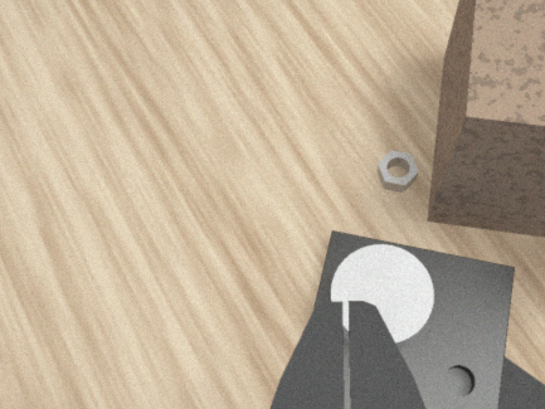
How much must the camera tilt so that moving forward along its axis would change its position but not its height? 66°.
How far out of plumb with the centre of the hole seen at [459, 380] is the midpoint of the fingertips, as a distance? 4.6 centimeters.
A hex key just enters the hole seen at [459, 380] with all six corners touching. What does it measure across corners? 1.2 centimeters.
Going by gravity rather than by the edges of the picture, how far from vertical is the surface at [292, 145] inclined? 90°.
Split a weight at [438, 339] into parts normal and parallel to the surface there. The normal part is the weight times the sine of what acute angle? 90°.
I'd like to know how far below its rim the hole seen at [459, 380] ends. 0.8 centimeters.
